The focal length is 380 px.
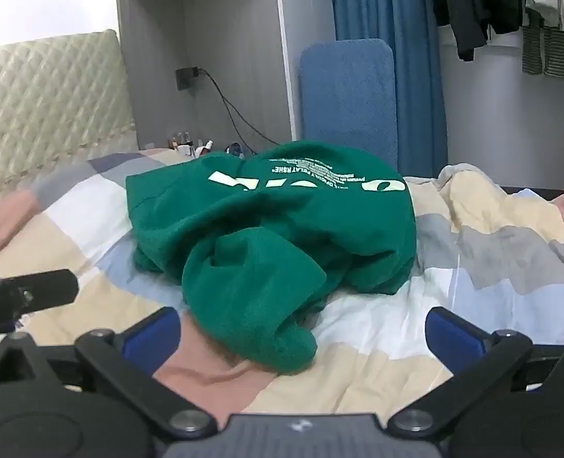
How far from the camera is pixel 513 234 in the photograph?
1.792 ft

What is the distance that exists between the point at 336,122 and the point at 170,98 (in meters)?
0.752

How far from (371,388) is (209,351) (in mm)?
254

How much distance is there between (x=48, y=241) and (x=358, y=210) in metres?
0.650

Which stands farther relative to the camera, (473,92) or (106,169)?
(473,92)

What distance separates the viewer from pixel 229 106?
1.702m

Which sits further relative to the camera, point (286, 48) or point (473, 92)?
point (473, 92)

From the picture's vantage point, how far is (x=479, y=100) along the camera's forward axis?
2040mm

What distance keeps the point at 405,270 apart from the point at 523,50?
188.6 cm

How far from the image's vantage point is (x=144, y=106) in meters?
1.471

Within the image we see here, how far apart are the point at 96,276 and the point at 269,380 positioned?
0.470 meters

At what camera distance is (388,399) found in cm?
40.2

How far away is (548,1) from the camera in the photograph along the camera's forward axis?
1.080 meters

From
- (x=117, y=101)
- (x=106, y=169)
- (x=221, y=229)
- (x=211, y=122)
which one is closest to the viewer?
(x=221, y=229)

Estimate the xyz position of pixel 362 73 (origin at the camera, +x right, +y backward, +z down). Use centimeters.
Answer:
(31.6, -141.0, -61.9)

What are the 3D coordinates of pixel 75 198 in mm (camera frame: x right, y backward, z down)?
(-491, -814, -71)

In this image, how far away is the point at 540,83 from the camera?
1799mm

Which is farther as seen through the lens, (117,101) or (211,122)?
(211,122)

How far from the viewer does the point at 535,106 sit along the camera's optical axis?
1877 millimetres

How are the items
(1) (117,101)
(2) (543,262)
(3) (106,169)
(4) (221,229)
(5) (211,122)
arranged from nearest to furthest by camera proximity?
(2) (543,262)
(4) (221,229)
(3) (106,169)
(1) (117,101)
(5) (211,122)

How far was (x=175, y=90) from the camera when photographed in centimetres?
163.8

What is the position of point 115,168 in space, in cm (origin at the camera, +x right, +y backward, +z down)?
(-42.7, -90.3, -15.3)

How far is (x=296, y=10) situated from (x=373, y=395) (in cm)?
166.0
